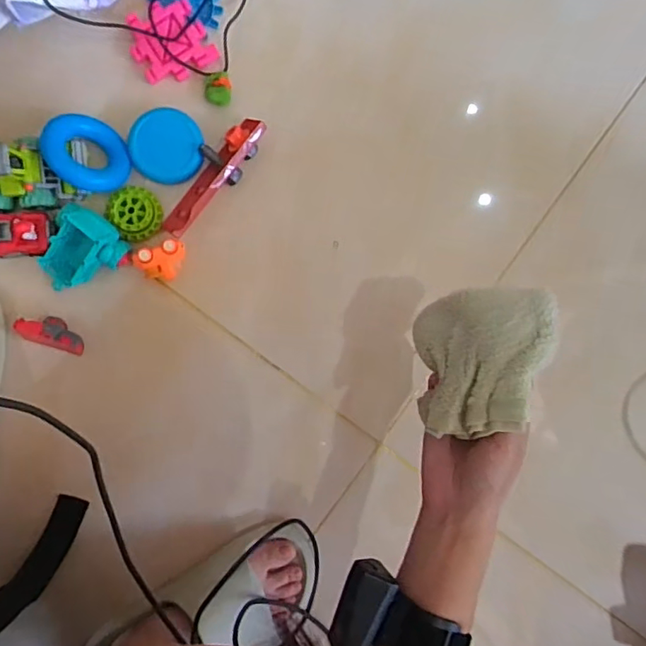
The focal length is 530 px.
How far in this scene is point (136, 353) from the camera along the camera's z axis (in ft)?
1.889

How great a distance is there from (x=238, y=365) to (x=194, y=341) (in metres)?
0.054

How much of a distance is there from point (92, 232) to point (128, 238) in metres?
0.042

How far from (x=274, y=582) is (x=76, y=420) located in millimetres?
277

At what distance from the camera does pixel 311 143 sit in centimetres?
59.4

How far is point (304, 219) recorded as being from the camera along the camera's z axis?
592 mm

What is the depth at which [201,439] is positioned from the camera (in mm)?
580

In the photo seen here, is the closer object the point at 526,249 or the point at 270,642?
the point at 270,642

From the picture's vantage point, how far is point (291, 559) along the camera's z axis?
57.3 cm

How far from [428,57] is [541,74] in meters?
0.148

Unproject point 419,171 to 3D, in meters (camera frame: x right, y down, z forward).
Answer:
(0.111, -0.174, 0.603)

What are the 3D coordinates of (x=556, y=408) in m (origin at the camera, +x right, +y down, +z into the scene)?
(0.438, 0.161, 0.985)

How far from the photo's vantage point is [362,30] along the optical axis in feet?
1.945

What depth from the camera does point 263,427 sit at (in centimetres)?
59.2

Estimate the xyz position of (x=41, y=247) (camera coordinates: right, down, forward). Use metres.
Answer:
(-0.284, -0.077, 0.531)

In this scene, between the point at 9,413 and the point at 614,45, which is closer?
the point at 9,413

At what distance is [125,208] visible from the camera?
54.6 cm

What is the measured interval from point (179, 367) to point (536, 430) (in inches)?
32.35

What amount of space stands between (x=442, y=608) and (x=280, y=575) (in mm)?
240

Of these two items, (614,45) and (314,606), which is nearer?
(314,606)

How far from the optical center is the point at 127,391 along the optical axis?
57.6 cm
